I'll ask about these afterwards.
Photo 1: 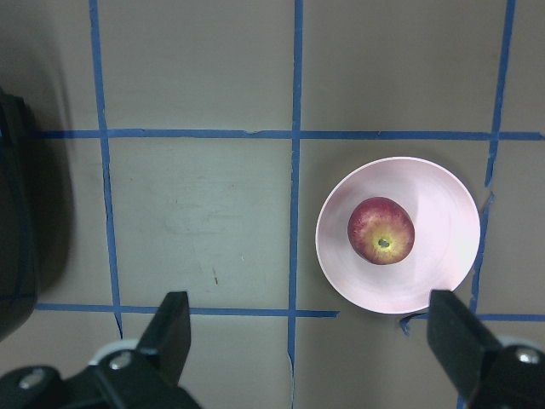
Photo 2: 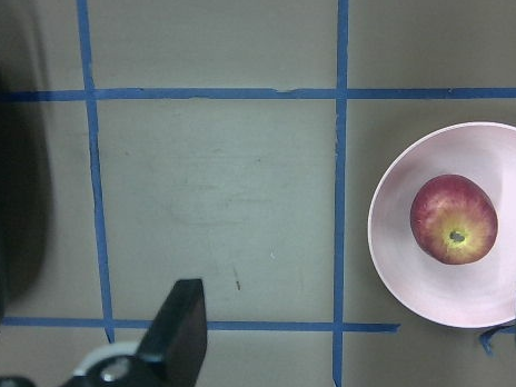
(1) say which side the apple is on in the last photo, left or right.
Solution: right
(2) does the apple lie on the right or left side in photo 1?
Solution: right
